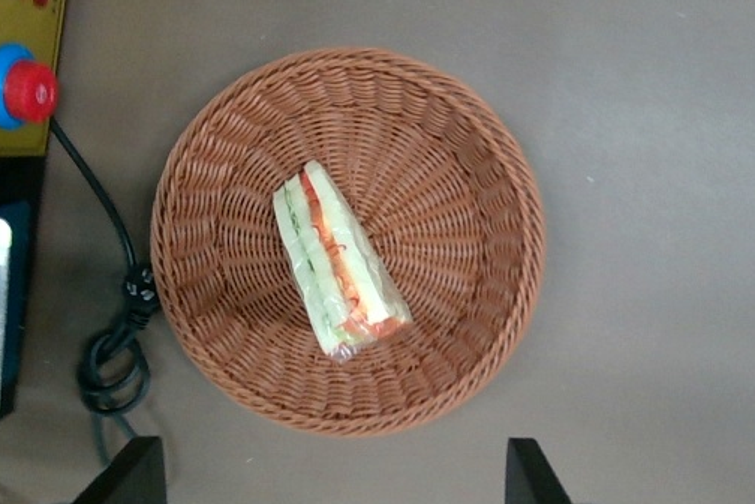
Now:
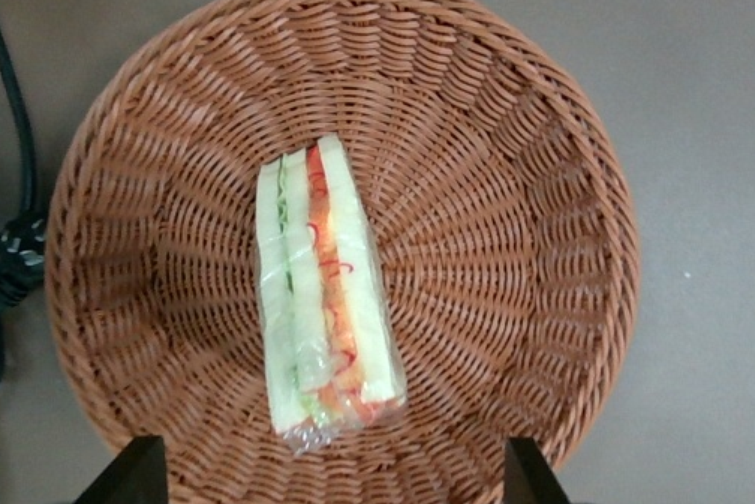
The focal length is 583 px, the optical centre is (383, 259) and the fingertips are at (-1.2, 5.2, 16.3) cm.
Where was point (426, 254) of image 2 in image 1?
[398, 219]
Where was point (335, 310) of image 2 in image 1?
[341, 275]
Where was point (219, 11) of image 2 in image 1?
[217, 105]
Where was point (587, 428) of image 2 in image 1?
[533, 303]
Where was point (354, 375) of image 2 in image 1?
[361, 310]
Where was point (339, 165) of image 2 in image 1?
[322, 180]
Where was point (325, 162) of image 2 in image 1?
[313, 180]
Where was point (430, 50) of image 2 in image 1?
[360, 85]
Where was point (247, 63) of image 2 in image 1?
[244, 129]
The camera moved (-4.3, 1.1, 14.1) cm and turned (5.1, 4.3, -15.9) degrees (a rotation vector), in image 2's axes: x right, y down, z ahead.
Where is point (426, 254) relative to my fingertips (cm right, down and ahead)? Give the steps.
Same point in image 1: (398, 219)
Lens distortion: small
Without the rotation = (398, 219) rotated by (-5.1, -4.3, 15.9) degrees = (358, 270)
Disparity in x = 358 - 426 = -68 px
Pixels from centre = 358 - 383 = -25 px
Depth = (focal length · move right - pixels from centre · move ahead) / disparity = (583 · (-4.3) - (-25) · 14.1) / (-68) = (-2506.9 - (-352.5)) / (-68) = -2154.4 / (-68) = 31.7 cm
Right of the camera = (x - centre x) · depth / focal length = (426 - 383) · 31.7 / 583 = 2.3 cm
Down from the camera = (y - centre y) · depth / focal length = (254 - 259) · 31.7 / 583 = -0.3 cm
Offset = (right, down, depth) - fingertips = (2.3, -0.3, 31.7) - (-1.2, 5.2, 16.3) = (3.5, -5.5, 15.4) cm
Is that point where the fingertips would close? no
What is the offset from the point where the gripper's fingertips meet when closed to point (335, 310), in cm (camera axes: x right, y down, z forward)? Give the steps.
Same point in image 1: (341, 275)
Lens distortion: small
Without the rotation = (341, 275) rotated by (-5.1, -4.3, 15.9) degrees = (287, 308)
Disparity in x = 287 - 335 = -48 px
Pixels from centre = 287 - 383 = -96 px
Depth = (focal length · move right - pixels from centre · move ahead) / disparity = (583 · (-4.3) - (-96) · 14.1) / (-48) = (-2506.9 - (-1353.6)) / (-48) = -1153.3 / (-48) = 24.0 cm
Right of the camera = (x - centre x) · depth / focal length = (335 - 383) · 24.0 / 583 = -2.0 cm
Down from the camera = (y - centre y) · depth / focal length = (310 - 259) · 24.0 / 583 = 2.1 cm
Offset = (right, down, depth) - fingertips = (-2.0, 2.1, 24.0) - (-1.2, 5.2, 16.3) = (-0.8, -3.1, 7.7) cm
Is that point where the fingertips would close? no
